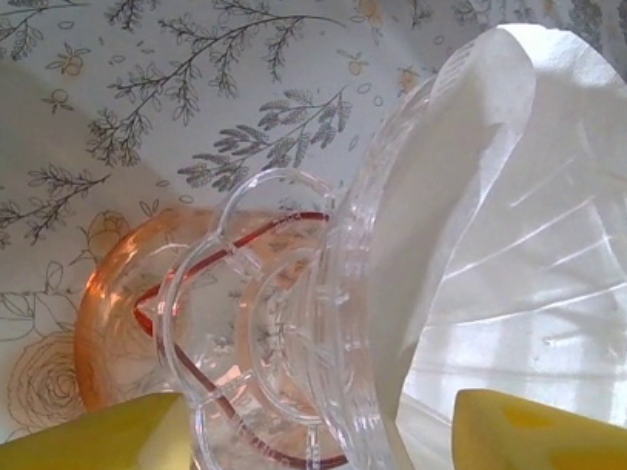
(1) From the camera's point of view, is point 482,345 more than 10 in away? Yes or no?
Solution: no
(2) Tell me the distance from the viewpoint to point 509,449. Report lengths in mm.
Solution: about 72 mm
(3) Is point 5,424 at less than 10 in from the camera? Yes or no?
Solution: yes
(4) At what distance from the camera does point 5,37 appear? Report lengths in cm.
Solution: about 22.2 cm
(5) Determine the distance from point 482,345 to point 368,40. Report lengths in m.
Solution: about 0.223 m
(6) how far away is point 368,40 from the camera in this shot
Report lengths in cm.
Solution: about 33.5 cm
